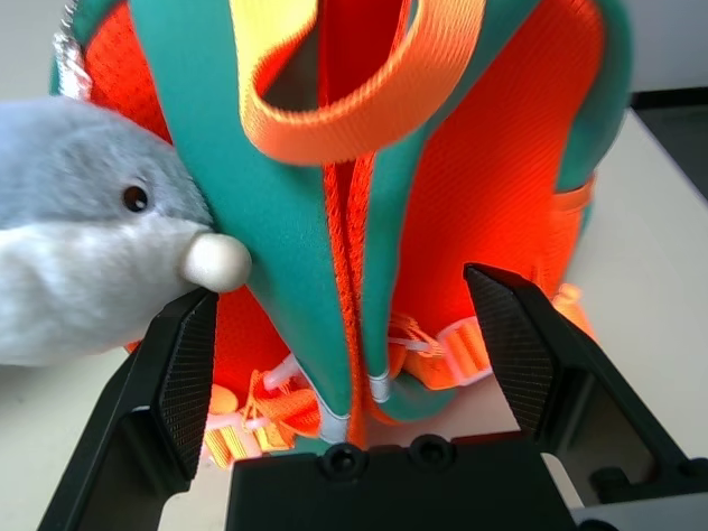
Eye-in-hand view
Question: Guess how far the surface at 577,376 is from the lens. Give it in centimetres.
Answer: ~8.9cm

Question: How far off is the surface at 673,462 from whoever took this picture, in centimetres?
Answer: ~6.9cm

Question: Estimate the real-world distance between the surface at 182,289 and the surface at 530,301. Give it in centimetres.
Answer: ~9.2cm

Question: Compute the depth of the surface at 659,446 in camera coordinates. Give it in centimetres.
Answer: ~7.2cm

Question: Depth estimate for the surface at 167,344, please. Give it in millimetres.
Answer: ~96mm

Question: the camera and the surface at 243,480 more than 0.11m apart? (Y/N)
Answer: N

